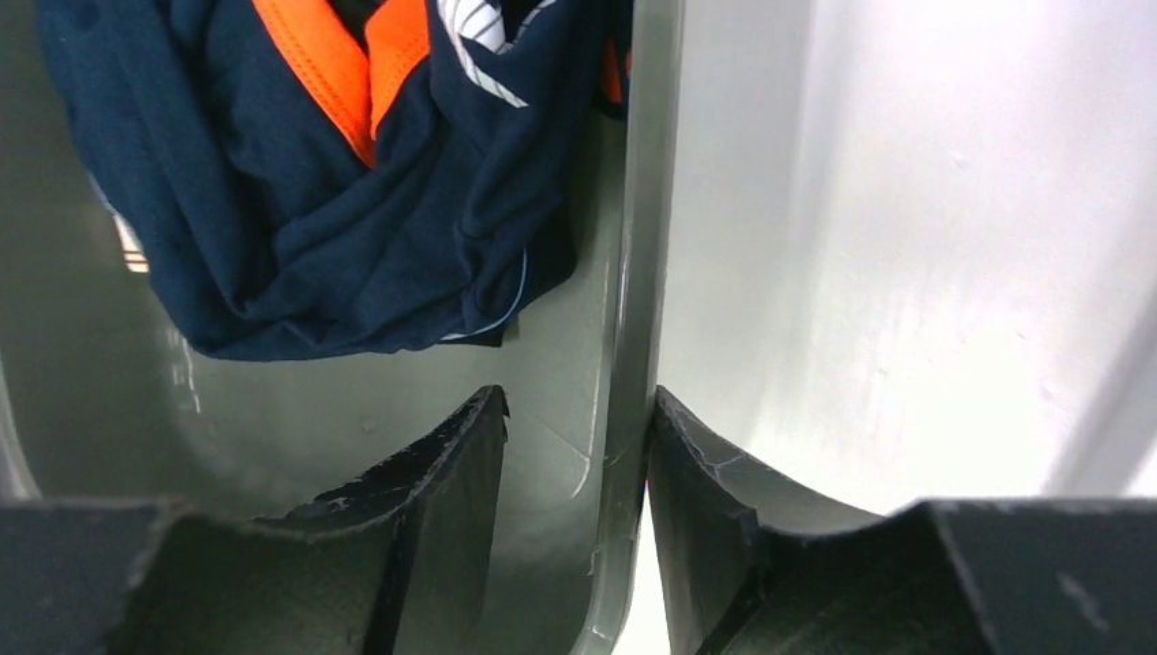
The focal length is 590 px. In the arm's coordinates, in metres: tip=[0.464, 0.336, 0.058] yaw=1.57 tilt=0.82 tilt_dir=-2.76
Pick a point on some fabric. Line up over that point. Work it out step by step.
Fabric: at (326, 163)
Where the gripper would land: (613, 368)
Offset right in the picture ≈ -0.071 m
Offset up in the picture ≈ 0.060 m
Picture right, in the arm's axes = (cos(yaw), sin(yaw)) = (cos(1.57), sin(1.57)) = (0.001, 1.000)
Picture up, in the arm's axes = (-sin(yaw), cos(yaw)) = (-1.000, 0.001)
Move = offset right × picture right + offset up × picture up = -0.071 × (0.001, 1.000) + 0.060 × (-1.000, 0.001) = (-0.060, -0.071) m
New position = tip + move = (0.464, 0.336) + (-0.060, -0.071) = (0.404, 0.265) m
Length of the move = √((-0.060)² + (-0.071)²) = 0.093 m
Lined up before moving (within 0.02 m)? 0.093 ≥ 0.02, so no
